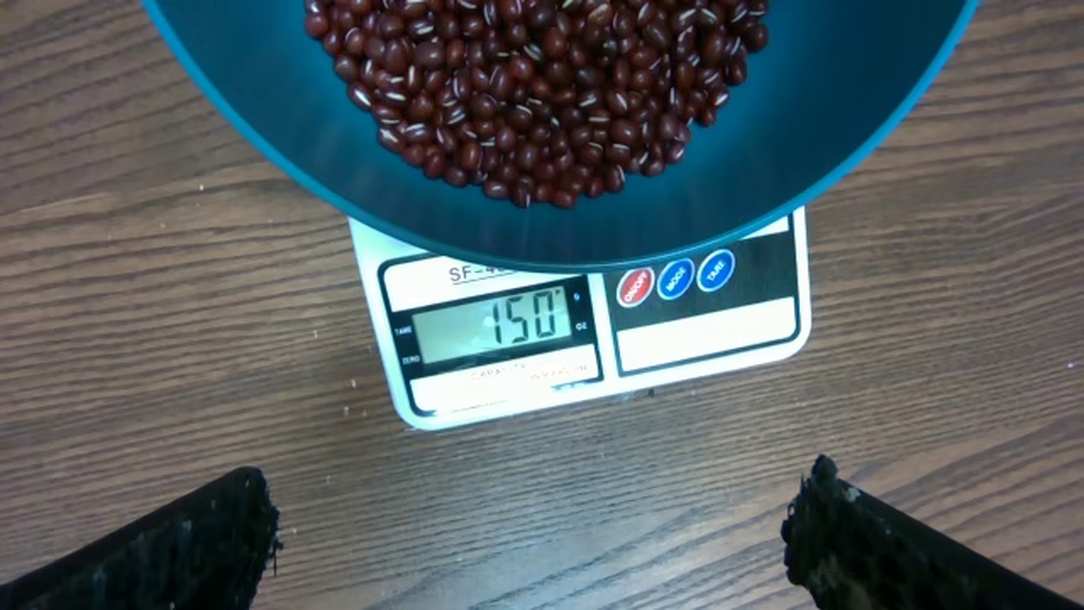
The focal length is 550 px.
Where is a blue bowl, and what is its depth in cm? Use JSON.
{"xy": [844, 68], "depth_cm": 12.5}
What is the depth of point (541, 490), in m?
0.214
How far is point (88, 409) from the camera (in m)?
0.200
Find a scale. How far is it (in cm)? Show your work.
Location: (505, 341)
Opposite edges: (375, 325), (811, 314)
Size in the image = √((811 − 375)² + (325 − 314)²) = 436 px
Actual size ≈ 15.3 cm
Distance from the camera = focal length × actual size ÷ size in the image = 550 × 15.3 ÷ 436 = 19.3 cm
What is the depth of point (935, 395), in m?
0.221
